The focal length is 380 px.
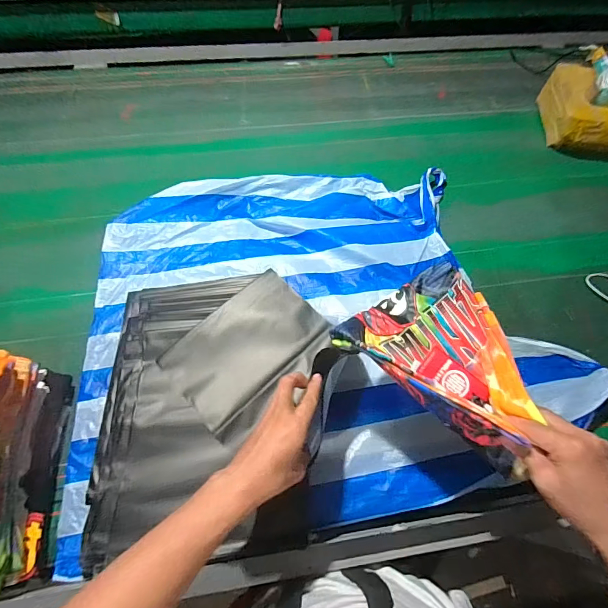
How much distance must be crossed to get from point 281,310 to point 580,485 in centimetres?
47.6

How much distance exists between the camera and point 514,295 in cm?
70.5

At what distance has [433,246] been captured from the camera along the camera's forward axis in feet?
2.447

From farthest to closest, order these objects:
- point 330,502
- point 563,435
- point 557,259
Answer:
point 557,259, point 330,502, point 563,435

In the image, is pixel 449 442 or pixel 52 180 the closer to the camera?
pixel 449 442

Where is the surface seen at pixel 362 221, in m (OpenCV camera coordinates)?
(0.122, -0.171, 0.758)

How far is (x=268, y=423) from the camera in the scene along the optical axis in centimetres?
45.2

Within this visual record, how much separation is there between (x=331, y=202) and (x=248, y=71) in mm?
604

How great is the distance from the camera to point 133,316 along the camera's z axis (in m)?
0.699

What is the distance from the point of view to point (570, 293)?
69.4 centimetres

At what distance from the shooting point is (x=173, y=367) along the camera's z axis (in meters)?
0.644

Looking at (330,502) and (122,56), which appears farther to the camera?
(122,56)

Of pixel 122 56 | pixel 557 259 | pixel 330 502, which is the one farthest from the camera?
pixel 122 56

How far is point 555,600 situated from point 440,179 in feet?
4.060

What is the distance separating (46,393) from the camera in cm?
60.9

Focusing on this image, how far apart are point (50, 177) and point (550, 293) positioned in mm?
1111

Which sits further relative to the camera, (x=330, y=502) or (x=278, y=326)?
(x=278, y=326)

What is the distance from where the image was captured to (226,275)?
735 millimetres

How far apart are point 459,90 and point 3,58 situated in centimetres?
133.7

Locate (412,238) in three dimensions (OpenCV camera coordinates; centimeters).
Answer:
(22.8, -13.6, 76.2)

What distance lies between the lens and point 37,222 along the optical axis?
81.4 centimetres

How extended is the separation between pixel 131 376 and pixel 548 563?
1282mm

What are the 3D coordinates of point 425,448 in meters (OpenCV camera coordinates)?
(0.184, 0.216, 0.566)
